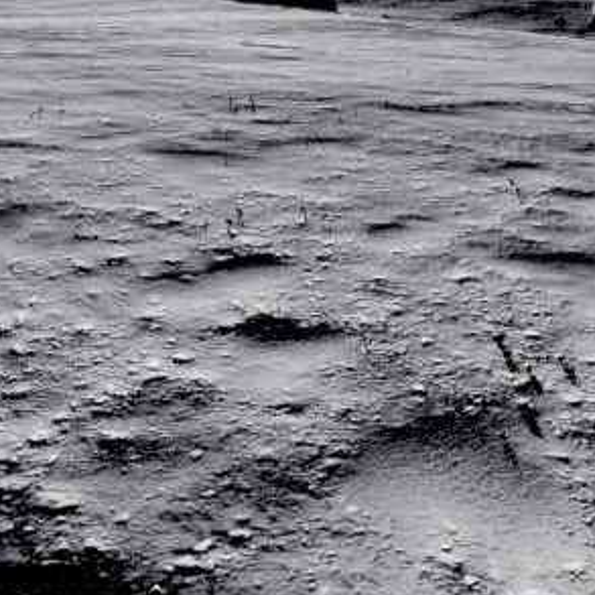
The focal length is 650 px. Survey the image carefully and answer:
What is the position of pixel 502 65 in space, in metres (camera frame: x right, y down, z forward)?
(4.87, -5.37, 16.25)

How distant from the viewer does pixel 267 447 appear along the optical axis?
2662 millimetres

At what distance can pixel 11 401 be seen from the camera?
9.68 feet

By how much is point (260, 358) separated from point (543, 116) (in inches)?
330

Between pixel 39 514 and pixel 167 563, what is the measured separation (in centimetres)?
55

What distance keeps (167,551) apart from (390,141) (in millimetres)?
6754

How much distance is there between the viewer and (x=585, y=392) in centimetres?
310

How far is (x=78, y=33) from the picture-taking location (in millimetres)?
21249

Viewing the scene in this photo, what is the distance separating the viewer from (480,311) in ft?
12.9

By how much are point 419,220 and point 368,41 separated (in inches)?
688

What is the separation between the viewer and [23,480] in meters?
2.46

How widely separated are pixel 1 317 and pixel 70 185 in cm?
262

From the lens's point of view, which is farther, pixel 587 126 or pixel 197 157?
pixel 587 126

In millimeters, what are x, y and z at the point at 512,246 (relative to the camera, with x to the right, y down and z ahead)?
(1634, -361, 5004)

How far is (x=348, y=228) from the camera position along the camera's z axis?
5262 millimetres

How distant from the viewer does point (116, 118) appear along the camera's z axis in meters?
8.82

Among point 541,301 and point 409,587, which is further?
point 541,301

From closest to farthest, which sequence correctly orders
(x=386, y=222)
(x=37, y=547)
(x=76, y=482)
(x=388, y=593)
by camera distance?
(x=388, y=593), (x=37, y=547), (x=76, y=482), (x=386, y=222)

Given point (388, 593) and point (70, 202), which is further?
point (70, 202)

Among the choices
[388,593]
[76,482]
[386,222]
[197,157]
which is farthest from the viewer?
[197,157]

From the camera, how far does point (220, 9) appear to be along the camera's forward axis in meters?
48.7

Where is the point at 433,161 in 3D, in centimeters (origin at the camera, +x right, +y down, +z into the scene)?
(148, -144, 733)

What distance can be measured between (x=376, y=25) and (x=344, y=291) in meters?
27.8
